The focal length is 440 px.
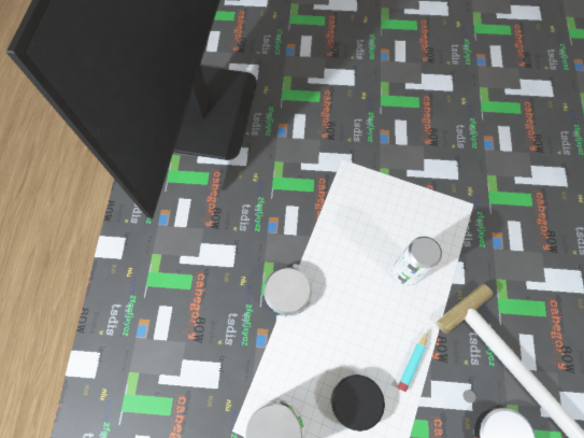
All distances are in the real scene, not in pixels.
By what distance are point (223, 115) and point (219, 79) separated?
0.095 metres

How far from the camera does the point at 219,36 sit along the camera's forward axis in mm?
1027

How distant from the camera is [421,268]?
690 mm

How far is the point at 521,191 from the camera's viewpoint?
34.48 inches

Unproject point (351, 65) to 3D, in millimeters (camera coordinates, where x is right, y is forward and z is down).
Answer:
(132, 992, -344)

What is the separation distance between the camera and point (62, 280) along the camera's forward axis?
1.733 meters

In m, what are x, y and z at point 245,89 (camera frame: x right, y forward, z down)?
(-0.100, 0.959, -0.279)

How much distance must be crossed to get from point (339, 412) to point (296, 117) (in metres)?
0.582

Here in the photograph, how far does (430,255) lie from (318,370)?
0.896 ft

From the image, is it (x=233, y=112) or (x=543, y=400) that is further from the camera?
(x=233, y=112)

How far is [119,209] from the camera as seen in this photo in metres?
0.869

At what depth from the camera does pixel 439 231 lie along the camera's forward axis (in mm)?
845

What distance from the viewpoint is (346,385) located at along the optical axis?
28.04 inches

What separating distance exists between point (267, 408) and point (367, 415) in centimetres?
18.0

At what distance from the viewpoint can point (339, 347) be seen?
768mm

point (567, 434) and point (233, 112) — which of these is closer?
point (567, 434)
